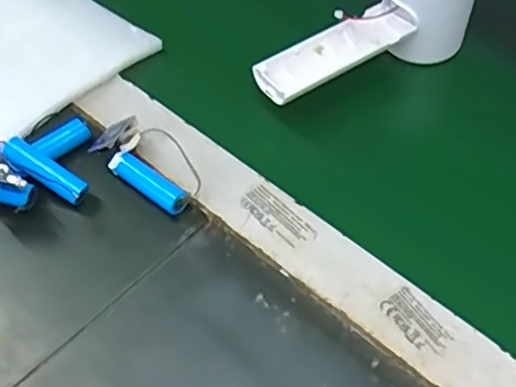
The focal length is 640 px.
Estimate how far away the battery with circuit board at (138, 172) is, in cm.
36.8
